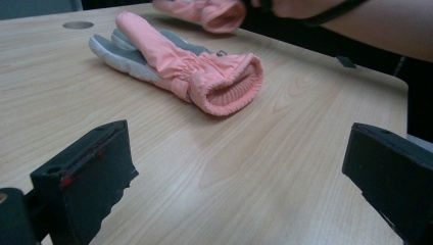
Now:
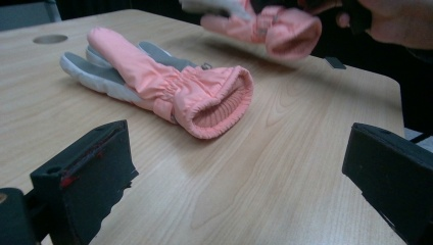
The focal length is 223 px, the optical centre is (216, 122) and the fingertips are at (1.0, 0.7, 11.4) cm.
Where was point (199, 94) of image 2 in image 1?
[214, 74]
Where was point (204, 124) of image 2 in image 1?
[216, 102]
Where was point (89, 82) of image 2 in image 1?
[113, 61]
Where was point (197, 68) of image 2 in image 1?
[212, 55]
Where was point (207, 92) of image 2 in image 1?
[221, 74]
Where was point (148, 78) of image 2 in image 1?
[168, 60]
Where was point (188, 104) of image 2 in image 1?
[203, 81]
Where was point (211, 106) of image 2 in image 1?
[224, 86]
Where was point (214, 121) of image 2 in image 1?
[226, 101]
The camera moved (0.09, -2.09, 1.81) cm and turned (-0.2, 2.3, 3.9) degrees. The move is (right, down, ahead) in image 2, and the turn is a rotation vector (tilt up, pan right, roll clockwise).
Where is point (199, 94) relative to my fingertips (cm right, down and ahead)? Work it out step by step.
Match in image 1: (214, 74)
Lens distortion: small
Corrected for the turn = (214, 74) rotated by (0.2, -2.3, -3.9) degrees = (202, 74)
Disparity in y = 74 - 94 = -20 px
Pixels from centre = 74 - 122 = -48 px
Depth = (focal length * move down - pixels from centre * move ahead) / disparity = (223 * (-2.09) - (-48) * 1.81) / (-20) = (-466.07 - (-86.88)) / (-20) = -379.19 / (-20) = 19.0 cm
Right of the camera = (x - centre x) * depth / focal length = (199 - 216) * 19.0 / 223 = -1.4 cm
Down from the camera = (y - centre y) * depth / focal length = (94 - 122) * 19.0 / 223 = -2.4 cm
From the fingertips = (right, down, depth) - fingertips = (-1.4, -2.4, 19.0) - (1.0, 0.7, 11.4) = (-2.4, -3.1, 7.6) cm
If I closed now, would that point be between the fingertips? no
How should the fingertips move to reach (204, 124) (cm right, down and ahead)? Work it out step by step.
Match in image 1: (216, 102)
Lens distortion: small
Corrected for the turn = (216, 102) rotated by (0.2, -2.3, -3.9) degrees = (206, 102)
Disparity in y = 102 - 124 = -22 px
Pixels from centre = 102 - 122 = -20 px
Depth = (focal length * move down - pixels from centre * move ahead) / disparity = (223 * (-2.09) - (-20) * 1.81) / (-22) = (-466.07 - (-36.2)) / (-22) = -429.87 / (-22) = 19.5 cm
Right of the camera = (x - centre x) * depth / focal length = (204 - 216) * 19.5 / 223 = -1.0 cm
Down from the camera = (y - centre y) * depth / focal length = (124 - 122) * 19.5 / 223 = 0.2 cm
From the fingertips = (right, down, depth) - fingertips = (-1.0, 0.2, 19.5) - (1.0, 0.7, 11.4) = (-2.0, -0.5, 8.1) cm
If I closed now, would that point be between the fingertips? no
